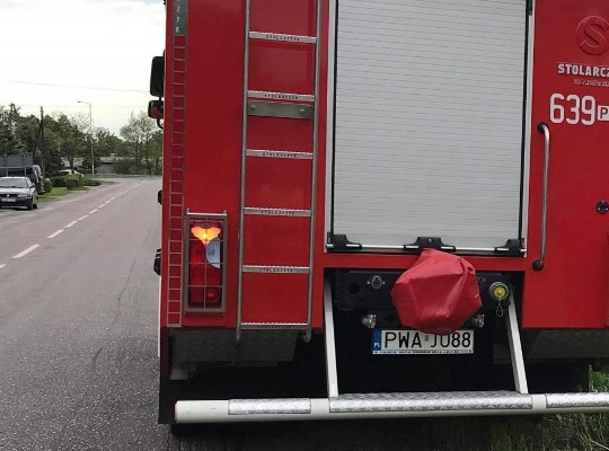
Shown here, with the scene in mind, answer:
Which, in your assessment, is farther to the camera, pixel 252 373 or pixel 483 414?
pixel 252 373

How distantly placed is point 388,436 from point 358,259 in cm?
158

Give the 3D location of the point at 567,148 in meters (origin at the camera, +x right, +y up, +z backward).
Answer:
(1.41, 0.41, -4.47)

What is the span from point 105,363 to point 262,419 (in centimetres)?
428

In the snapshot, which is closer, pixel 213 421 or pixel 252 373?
pixel 213 421

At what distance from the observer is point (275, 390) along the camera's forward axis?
15.8 feet

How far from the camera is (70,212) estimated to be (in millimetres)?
33490

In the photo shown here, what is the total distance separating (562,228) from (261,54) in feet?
5.97

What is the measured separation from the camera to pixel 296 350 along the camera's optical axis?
15.4 ft

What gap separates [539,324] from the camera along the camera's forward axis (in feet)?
14.6

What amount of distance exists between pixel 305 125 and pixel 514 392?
1.70 m

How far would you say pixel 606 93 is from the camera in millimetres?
4513

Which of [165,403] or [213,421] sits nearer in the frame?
[213,421]

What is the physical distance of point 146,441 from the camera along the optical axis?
553 centimetres

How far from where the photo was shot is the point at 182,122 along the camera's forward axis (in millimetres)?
4170

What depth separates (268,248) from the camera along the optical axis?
13.8ft

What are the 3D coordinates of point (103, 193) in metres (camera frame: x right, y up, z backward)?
(-13.14, 2.09, -57.08)

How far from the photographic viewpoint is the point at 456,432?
5.17 meters

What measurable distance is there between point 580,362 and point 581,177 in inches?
46.5

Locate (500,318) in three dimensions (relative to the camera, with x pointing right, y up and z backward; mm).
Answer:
(1075, -511, -4609)

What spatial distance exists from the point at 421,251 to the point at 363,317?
0.46 m
